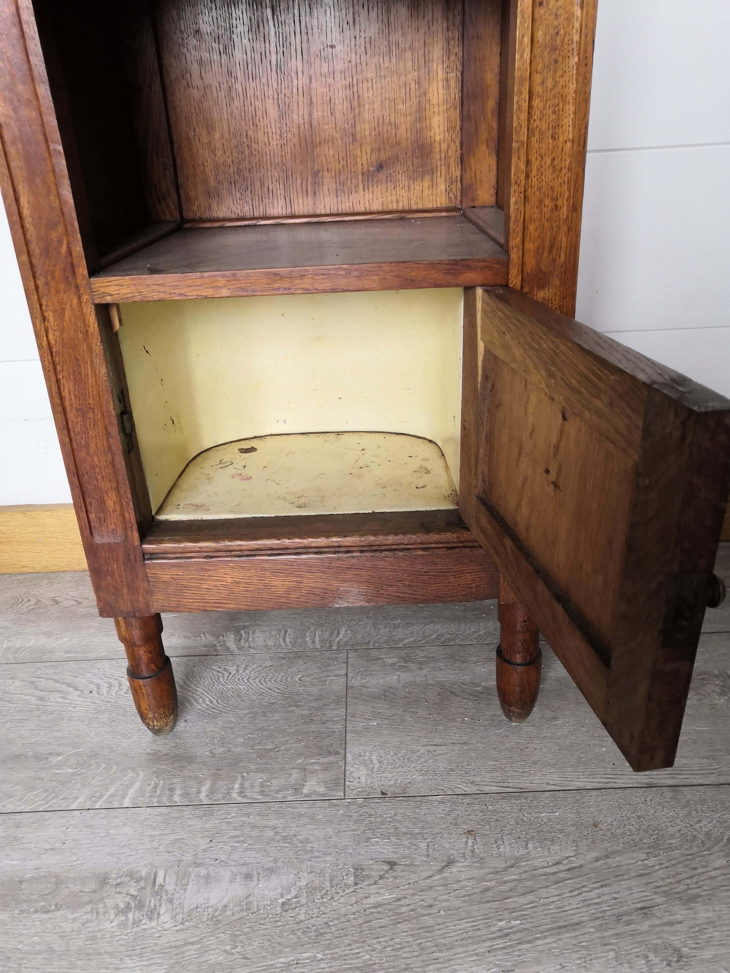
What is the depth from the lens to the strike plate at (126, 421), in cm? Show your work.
Edge pixels: (121, 389), (131, 450)
Real span across the line of sight: about 4.8 cm
Apparent span = sqrt((131 - 121)^2 + (450 - 389)^2) = 62 px
Focal length: about 760 px
Distance = focal length * real span / apparent span = 760 * 4.8 / 62 = 58.8 cm
